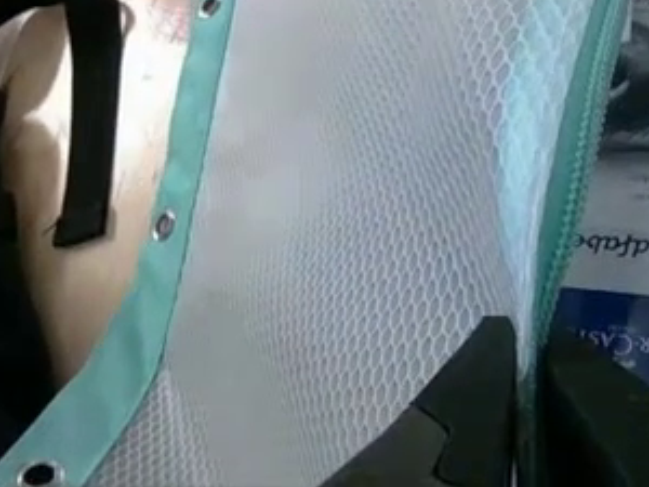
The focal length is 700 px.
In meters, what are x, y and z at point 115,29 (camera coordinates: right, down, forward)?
(-0.100, -0.105, 0.366)

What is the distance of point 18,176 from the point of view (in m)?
0.367

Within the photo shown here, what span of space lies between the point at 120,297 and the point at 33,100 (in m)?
0.133

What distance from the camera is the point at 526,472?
89mm

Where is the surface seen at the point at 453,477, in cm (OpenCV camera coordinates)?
(1.1, 2.0, 5.9)

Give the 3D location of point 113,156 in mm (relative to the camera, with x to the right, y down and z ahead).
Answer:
(-92, -39, 337)

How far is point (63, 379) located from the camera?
307 millimetres

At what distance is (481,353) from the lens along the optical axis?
0.287ft

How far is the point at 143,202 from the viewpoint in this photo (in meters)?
0.320

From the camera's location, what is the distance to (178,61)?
340mm

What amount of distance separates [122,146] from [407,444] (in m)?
0.296

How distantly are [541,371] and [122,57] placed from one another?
318mm

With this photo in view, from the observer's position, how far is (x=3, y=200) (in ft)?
1.108

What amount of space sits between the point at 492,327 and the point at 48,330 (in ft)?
0.868

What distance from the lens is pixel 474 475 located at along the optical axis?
59 mm

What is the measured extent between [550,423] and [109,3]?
1.140ft

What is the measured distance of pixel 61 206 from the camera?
343mm
